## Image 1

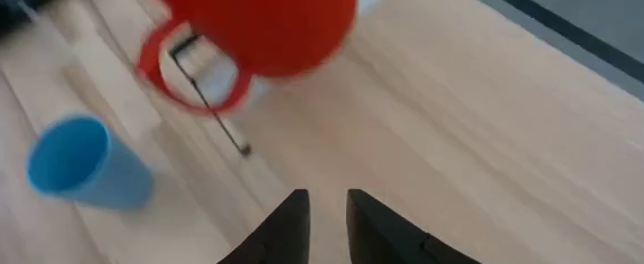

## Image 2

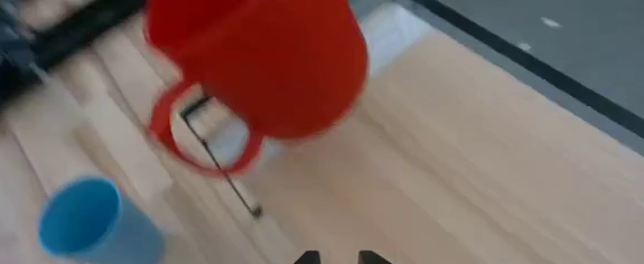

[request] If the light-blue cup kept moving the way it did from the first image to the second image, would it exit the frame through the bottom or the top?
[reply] the bottom
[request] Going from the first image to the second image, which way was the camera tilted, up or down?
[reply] up
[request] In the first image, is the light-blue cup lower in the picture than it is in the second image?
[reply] no
